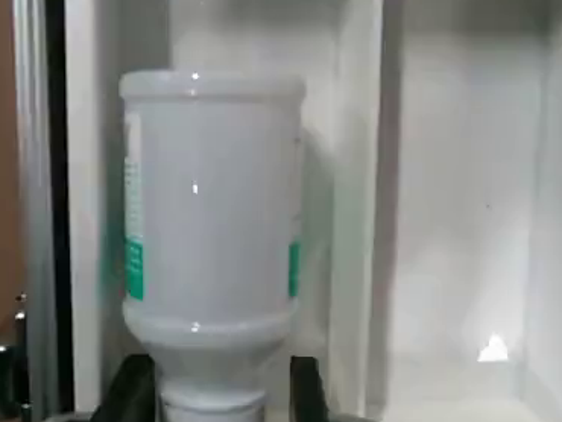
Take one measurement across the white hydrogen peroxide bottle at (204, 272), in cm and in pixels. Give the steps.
Real size ~ 4.0 cm
Opposite edges: (125, 272), (296, 272)
Size in the image = 296 - 125 = 171 px
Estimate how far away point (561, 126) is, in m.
0.169
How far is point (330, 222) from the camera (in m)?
0.177
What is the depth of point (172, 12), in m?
0.160
